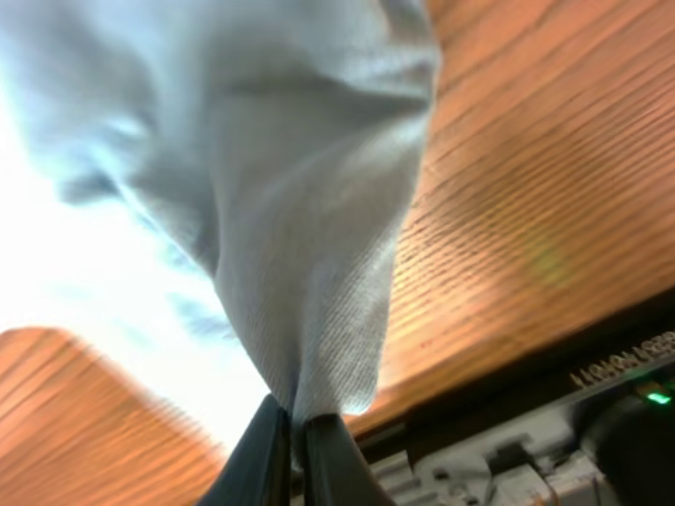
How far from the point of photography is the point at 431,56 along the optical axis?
0.408 ft

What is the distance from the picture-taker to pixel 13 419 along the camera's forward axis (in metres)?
0.185

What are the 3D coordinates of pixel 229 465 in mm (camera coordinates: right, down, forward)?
(-15, 30, 62)

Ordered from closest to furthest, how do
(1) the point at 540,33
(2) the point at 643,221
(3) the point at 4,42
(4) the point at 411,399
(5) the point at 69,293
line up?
(3) the point at 4,42 < (1) the point at 540,33 < (5) the point at 69,293 < (2) the point at 643,221 < (4) the point at 411,399

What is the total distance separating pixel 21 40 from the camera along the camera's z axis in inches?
4.20

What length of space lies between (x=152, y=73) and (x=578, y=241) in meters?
0.154

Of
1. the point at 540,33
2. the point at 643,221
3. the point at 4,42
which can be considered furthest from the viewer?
the point at 643,221

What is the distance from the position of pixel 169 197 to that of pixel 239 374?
0.285 feet

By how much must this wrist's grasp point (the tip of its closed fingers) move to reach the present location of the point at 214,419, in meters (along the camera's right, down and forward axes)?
(-0.047, 0.042, 0.110)

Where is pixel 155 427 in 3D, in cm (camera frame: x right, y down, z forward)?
(-8.4, 8.0, 20.2)

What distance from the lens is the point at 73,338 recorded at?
16.4cm

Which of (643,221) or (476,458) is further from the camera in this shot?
(476,458)

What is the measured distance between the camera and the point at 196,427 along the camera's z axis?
206mm

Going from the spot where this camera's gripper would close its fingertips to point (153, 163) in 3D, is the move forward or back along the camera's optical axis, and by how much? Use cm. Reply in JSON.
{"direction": "forward", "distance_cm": 3.6}

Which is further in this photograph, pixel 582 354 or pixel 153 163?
pixel 582 354

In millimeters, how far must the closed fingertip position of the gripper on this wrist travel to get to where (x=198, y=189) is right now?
76

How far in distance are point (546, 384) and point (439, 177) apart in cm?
9.3

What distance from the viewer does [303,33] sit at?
0.115m

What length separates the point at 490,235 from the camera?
0.542ft

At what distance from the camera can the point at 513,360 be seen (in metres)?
0.186

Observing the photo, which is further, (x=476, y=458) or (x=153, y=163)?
(x=476, y=458)

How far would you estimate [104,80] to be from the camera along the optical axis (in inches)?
4.59

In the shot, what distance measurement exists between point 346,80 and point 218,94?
3.5 centimetres

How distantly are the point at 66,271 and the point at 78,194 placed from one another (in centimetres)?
3.1

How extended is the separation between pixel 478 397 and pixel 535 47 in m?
0.137

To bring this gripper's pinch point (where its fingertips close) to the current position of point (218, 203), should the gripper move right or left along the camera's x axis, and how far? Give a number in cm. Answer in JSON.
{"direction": "left", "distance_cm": 2.7}

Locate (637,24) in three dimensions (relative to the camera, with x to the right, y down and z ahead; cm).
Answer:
(8.1, -6.2, 13.0)
